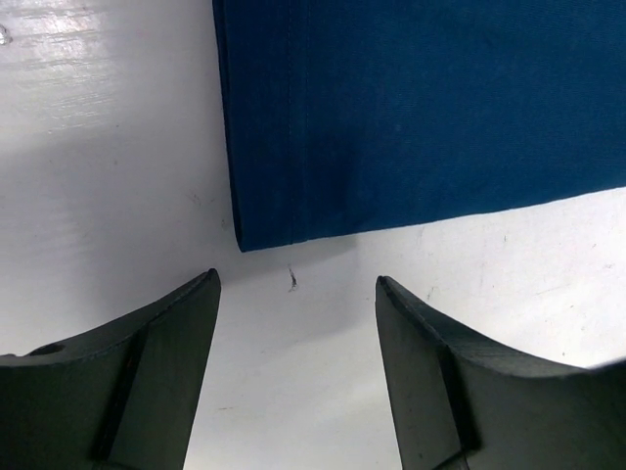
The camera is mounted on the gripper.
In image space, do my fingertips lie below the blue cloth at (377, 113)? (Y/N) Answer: Y.
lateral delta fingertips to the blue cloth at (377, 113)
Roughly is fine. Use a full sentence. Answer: In the left-right direction, the blue cloth at (377, 113) is displaced from the claw by 1 inch to the right.
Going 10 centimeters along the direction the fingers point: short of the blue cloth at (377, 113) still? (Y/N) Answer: N.
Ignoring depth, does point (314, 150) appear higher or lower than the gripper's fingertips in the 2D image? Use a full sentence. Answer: Point (314, 150) is higher in the 2D image.
